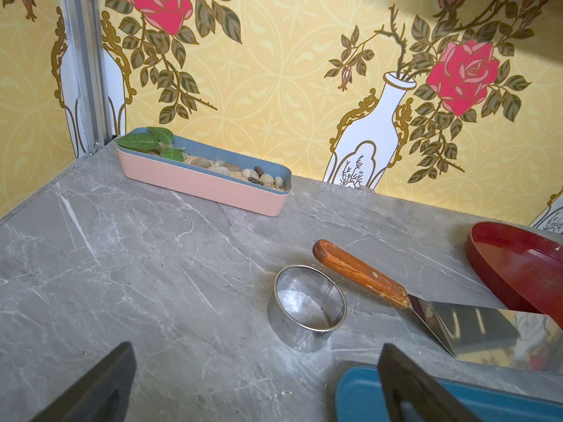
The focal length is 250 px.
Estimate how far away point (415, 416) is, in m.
0.078
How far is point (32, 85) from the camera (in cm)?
33.7
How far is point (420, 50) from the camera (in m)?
0.433
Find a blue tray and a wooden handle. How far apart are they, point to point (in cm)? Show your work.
Blue tray: at (531, 421), depth: about 22.0 cm
Wooden handle: at (331, 255), depth: about 24.8 cm
Gap in the image plane: about 21.6 cm
Depth gap = 24.8 - 22.0 = 2.8 cm
Total distance = sqrt(gap in the image plane^2 + depth gap^2) = sqrt(21.6^2 + 2.8^2) = 21.8 cm
